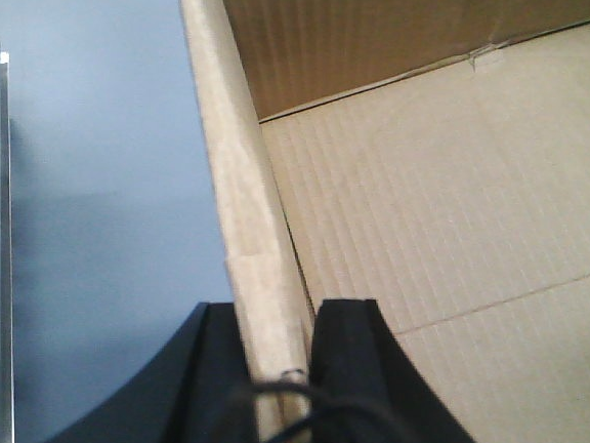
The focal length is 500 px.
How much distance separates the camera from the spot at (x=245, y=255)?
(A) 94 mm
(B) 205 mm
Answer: A
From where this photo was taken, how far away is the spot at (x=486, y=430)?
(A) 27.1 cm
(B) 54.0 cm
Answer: A
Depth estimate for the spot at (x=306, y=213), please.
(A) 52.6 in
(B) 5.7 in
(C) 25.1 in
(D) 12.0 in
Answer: D
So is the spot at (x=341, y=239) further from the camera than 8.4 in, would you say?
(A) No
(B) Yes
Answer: B
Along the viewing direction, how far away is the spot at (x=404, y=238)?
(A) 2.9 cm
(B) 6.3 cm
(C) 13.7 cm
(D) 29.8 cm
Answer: D
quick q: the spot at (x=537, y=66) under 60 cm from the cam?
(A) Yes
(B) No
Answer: A
